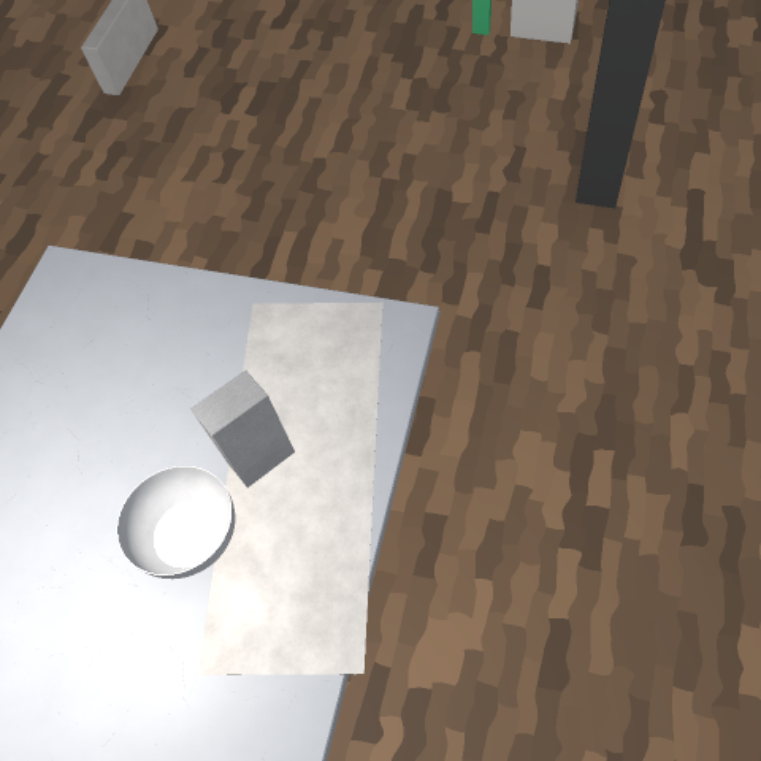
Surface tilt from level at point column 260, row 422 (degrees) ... 90
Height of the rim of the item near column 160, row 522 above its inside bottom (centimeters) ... 6.5
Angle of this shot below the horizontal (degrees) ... 60
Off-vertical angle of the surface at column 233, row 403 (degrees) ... 90
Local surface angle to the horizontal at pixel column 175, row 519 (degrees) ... 0
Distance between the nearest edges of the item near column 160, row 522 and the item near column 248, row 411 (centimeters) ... 2.5
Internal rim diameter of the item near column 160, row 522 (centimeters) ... 15.8
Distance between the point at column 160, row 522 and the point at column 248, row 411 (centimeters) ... 25.9
